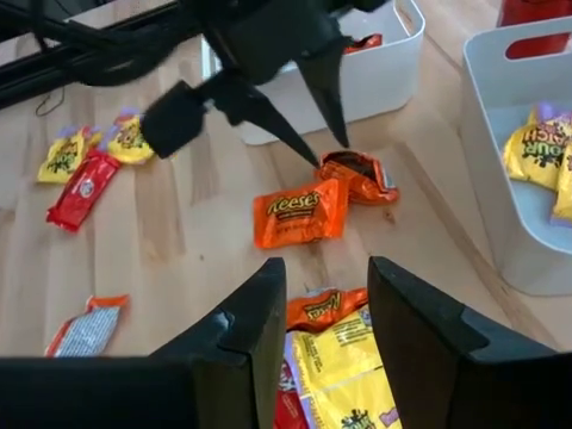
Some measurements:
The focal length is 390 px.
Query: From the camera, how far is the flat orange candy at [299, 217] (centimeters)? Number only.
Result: 31.6
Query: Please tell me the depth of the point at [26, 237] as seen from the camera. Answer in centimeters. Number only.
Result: 39.6
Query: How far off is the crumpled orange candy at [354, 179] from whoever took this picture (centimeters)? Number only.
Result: 32.4
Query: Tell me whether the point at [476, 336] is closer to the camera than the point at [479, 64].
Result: yes
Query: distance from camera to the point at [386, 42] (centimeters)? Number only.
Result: 41.4
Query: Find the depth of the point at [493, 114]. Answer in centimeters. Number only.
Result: 34.5
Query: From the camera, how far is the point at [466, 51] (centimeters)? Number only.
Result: 28.9
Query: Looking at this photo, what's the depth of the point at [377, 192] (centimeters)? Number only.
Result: 31.2
